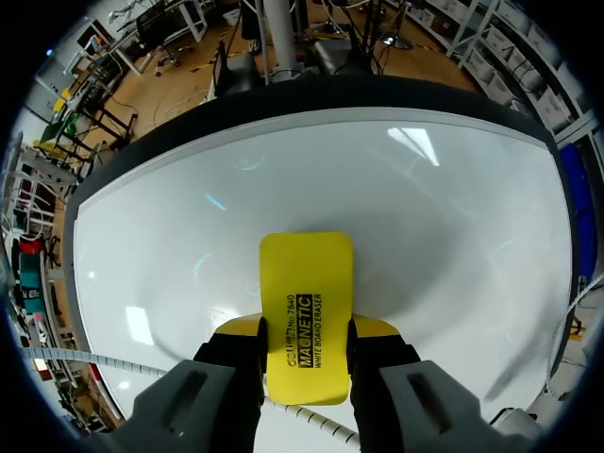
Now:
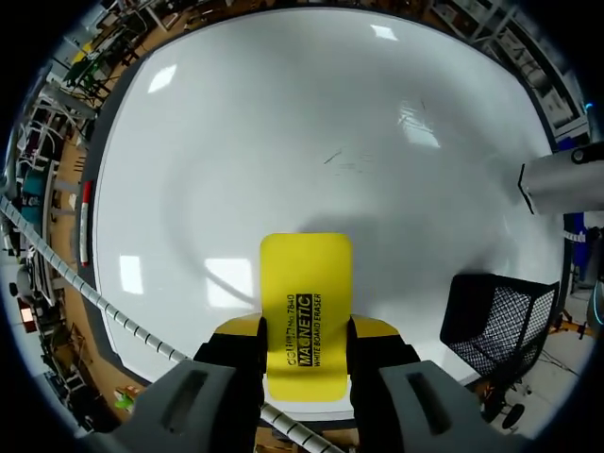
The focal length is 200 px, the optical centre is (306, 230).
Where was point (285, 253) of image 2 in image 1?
moved
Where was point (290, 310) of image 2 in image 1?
moved
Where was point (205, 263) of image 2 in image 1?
out of view
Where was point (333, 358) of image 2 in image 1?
moved
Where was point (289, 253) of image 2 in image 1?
moved
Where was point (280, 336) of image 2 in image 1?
moved
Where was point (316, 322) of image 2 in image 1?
moved
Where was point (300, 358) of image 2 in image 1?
moved
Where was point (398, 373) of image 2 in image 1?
on the gripper
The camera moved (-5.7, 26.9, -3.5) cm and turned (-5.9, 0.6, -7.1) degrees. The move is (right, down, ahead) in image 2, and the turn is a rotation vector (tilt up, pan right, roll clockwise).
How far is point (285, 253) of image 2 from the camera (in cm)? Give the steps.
In image 1: it moved, so can't triangulate
Estimated depth ~ 9.7 cm
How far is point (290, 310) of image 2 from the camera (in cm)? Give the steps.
In image 1: it moved, so can't triangulate
Estimated depth ~ 9.2 cm
